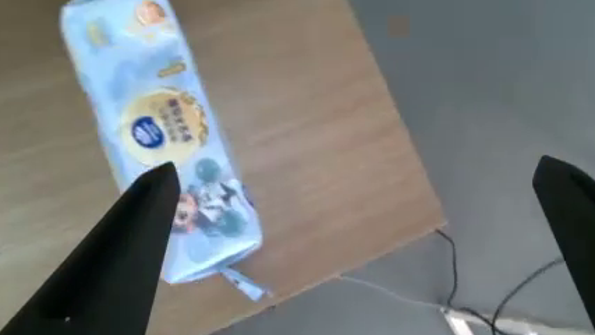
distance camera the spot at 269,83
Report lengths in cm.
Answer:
45.1 centimetres
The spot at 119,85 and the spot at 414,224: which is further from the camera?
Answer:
the spot at 414,224
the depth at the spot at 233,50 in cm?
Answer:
45.0 centimetres
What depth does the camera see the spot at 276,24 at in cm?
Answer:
46.5 centimetres
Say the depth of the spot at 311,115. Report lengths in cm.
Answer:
45.1 centimetres
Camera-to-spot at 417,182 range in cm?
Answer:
45.5 centimetres
